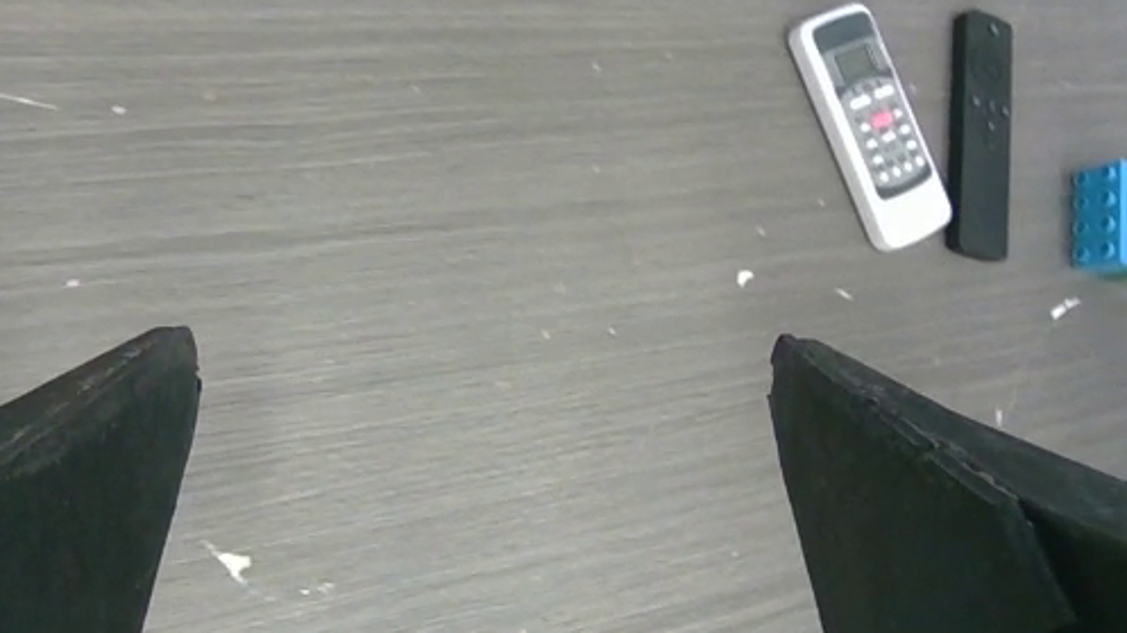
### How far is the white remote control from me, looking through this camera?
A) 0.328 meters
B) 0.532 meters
B) 0.532 meters

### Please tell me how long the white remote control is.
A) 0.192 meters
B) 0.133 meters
B) 0.133 meters

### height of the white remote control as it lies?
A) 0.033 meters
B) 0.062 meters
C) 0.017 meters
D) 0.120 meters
C) 0.017 meters

